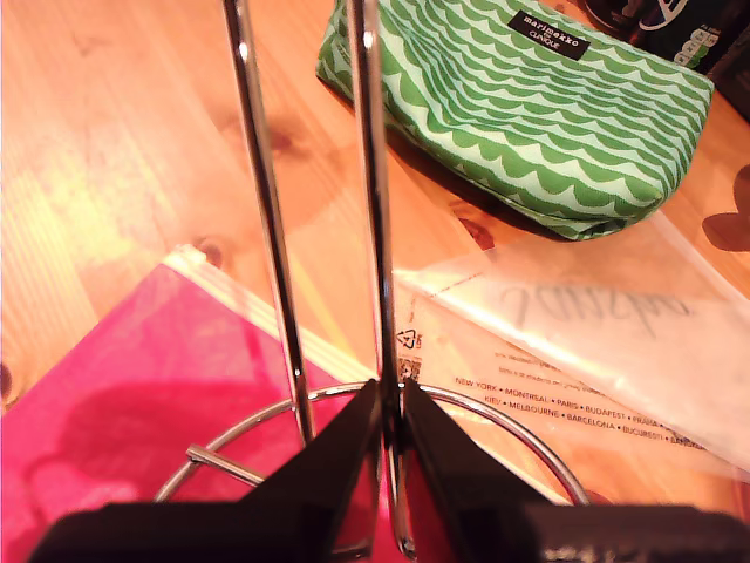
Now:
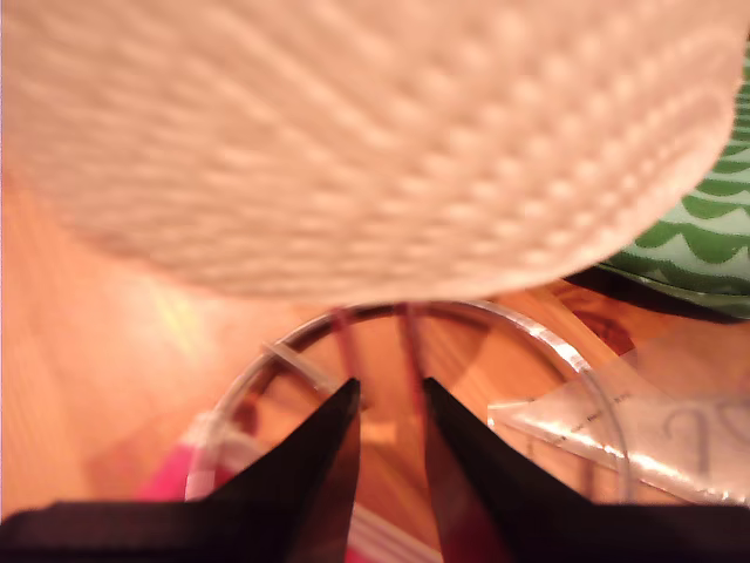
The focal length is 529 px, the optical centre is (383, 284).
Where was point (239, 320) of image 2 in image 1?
[210, 184]
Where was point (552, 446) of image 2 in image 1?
[427, 299]
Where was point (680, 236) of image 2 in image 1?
[534, 171]
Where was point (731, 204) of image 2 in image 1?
[570, 155]
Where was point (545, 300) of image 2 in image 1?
[442, 207]
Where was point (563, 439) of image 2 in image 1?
[434, 295]
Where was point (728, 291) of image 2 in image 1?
[558, 214]
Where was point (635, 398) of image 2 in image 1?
[486, 276]
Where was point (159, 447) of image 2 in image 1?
[145, 264]
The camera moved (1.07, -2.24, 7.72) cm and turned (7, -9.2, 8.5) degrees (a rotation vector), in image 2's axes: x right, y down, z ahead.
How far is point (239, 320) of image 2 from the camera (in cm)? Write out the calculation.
Match in image 1: (210, 184)
Lens distortion: small
Corrected for the turn = (210, 184) rotated by (-7, 9.2, -8.5) degrees = (294, 271)
Disparity in x = 294 - 239 = 55 px
Pixels from centre = 294 - 383 = -89 px
Depth = (focal length * move right - pixels from centre * move ahead) / disparity = (529 * 1.07 - (-89) * 7.72) / 55 = (566.03 - (-687.08)) / 55 = 1253.11 / 55 = 22.8 cm
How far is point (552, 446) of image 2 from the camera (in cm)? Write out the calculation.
Match in image 1: (427, 299)
Lens distortion: small
Corrected for the turn = (427, 299) rotated by (-7, 9.2, -8.5) degrees = (522, 352)
Disparity in y = 352 - 446 = -94 px
Pixels from centre = 352 - 284 = 68 px
Depth = (focal length * move down - pixels from centre * move ahead) / disparity = (529 * (-2.24) - 68 * 7.72) / (-94) = (-1184.96 - 524.96) / (-94) = -1709.92 / (-94) = 18.2 cm
